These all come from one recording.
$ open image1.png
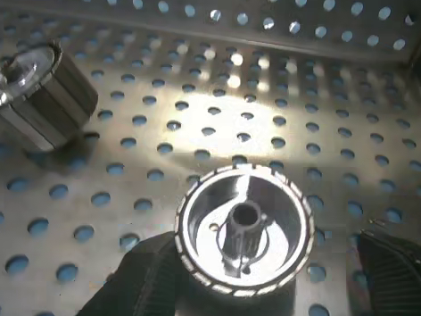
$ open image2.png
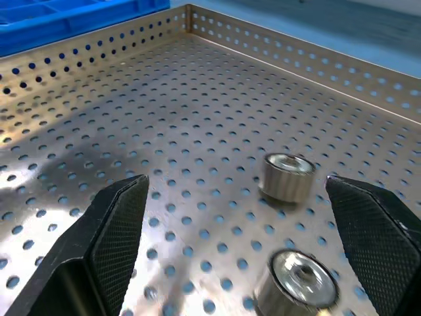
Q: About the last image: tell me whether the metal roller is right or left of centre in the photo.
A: right
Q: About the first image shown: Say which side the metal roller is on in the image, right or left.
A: left
